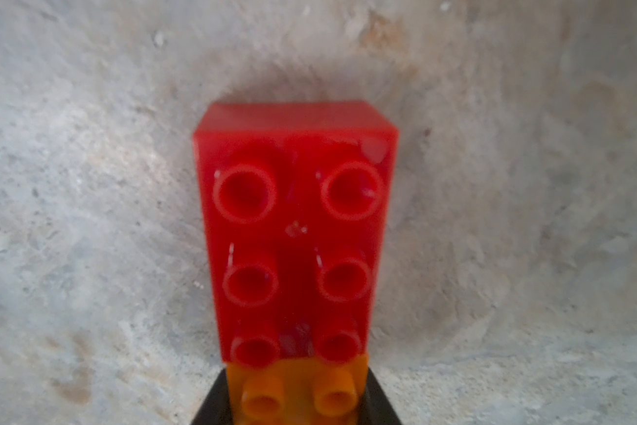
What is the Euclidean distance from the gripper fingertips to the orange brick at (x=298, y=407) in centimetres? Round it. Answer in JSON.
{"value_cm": 2}
